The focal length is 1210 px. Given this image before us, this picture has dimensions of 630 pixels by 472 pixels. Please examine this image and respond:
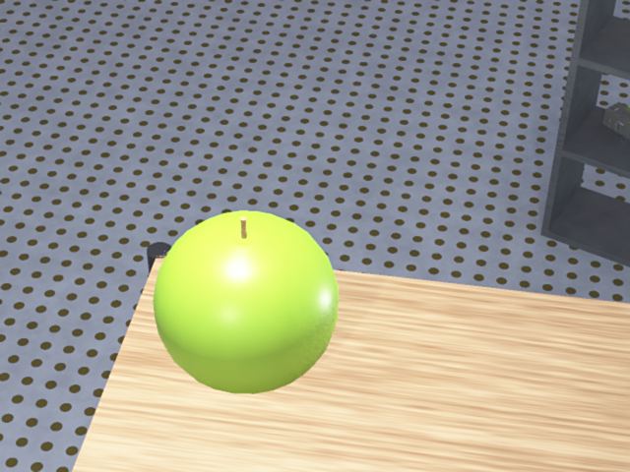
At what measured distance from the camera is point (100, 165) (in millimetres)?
2796

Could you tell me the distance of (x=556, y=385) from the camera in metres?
0.545

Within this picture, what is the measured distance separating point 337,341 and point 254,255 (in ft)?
0.279

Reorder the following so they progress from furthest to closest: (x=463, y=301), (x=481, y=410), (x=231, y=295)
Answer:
(x=463, y=301) → (x=481, y=410) → (x=231, y=295)

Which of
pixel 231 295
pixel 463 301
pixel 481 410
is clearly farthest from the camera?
pixel 463 301

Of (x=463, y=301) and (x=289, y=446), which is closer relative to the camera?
(x=289, y=446)

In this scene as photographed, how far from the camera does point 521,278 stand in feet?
8.249

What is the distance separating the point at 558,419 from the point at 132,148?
239.4cm

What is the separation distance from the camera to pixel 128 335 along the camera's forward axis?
1.859ft

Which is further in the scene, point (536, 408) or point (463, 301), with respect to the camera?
point (463, 301)

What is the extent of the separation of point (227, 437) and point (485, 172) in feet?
7.612

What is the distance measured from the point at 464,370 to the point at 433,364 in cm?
1.4

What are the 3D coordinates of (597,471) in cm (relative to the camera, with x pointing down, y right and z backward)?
(9.9, 11.8, -50.8)

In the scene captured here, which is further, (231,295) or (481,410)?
(481,410)

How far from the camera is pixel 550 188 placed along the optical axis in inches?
99.80

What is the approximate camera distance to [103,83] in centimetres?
305.7

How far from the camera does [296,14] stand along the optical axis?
3325 mm

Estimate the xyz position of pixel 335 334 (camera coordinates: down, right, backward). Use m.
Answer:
(0.046, 0.009, -0.568)

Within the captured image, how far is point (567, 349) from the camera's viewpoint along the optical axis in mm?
562

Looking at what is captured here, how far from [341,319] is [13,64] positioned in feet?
8.878

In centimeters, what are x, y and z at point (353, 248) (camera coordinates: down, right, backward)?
(2.6, 8.3, -258.3)

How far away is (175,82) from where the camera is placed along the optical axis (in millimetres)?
3064

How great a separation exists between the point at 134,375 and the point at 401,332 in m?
0.125
